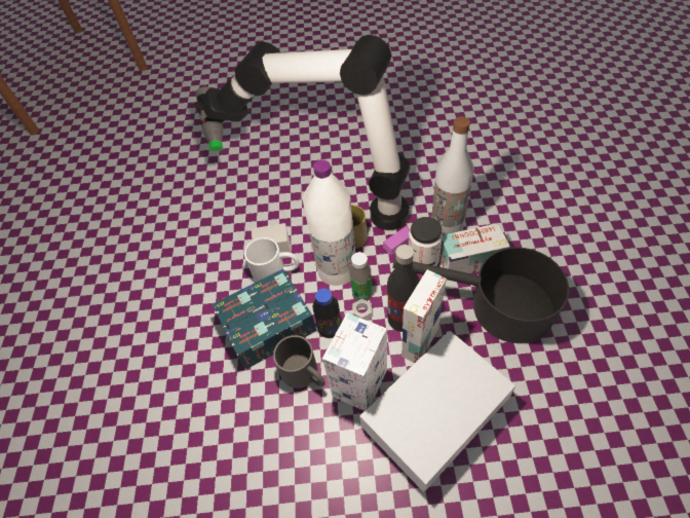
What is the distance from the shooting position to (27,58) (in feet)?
5.622

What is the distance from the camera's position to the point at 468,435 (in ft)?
2.715

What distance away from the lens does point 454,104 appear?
1.425 meters

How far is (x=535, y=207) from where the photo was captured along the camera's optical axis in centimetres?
118.1

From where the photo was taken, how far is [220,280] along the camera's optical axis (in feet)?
3.686

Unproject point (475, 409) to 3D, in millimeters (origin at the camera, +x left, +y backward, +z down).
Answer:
(-224, -851, 257)

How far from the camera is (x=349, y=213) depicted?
0.941 meters

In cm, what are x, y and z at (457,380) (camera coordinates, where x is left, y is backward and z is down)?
(-20.0, -88.4, 21.6)

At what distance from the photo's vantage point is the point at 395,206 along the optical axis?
1133mm

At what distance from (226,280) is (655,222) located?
985mm

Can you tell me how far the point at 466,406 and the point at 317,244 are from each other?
0.407m

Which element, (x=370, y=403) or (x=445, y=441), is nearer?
(x=445, y=441)

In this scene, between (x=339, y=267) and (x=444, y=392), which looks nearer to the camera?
(x=444, y=392)

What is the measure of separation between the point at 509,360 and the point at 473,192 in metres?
0.443

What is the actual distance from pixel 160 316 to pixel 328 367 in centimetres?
44.3

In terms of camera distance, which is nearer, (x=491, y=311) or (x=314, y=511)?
(x=314, y=511)

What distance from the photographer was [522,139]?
132.1cm
